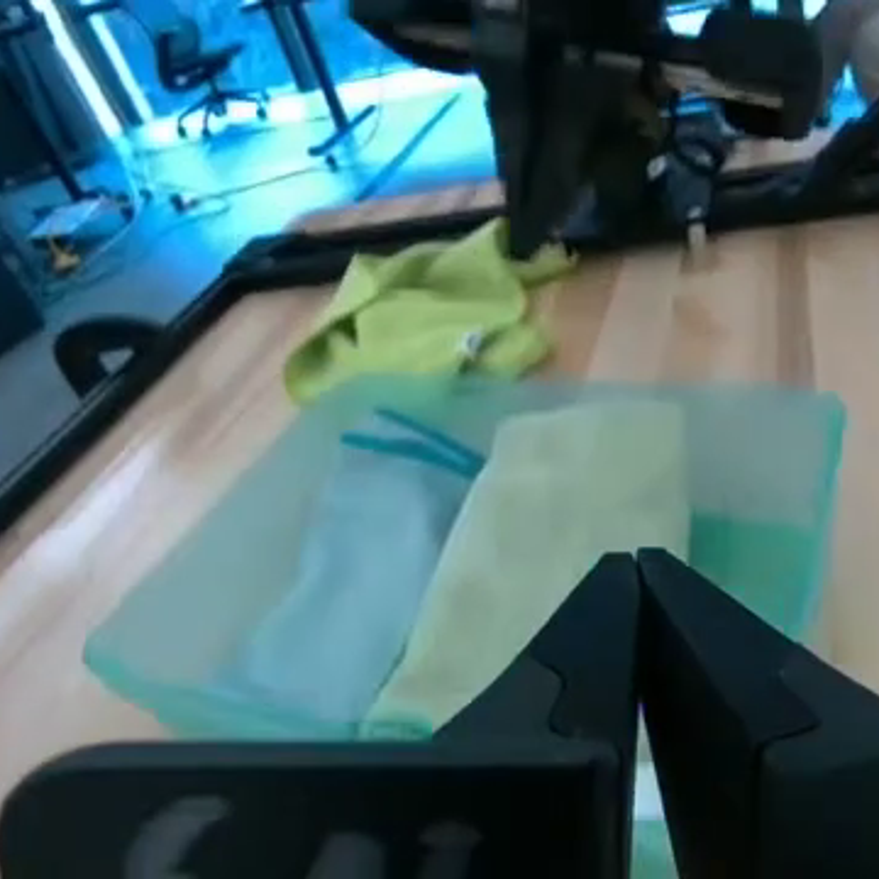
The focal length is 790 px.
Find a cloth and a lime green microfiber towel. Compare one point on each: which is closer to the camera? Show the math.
Cloth: pixel (318, 655), depth ≈ 34.3 cm
Lime green microfiber towel: pixel (428, 308), depth ≈ 54.7 cm
Comparison: 34.3 < 54.7
Closer to the camera: cloth
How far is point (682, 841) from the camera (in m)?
0.082
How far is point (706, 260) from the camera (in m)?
0.569
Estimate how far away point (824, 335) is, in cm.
45.9
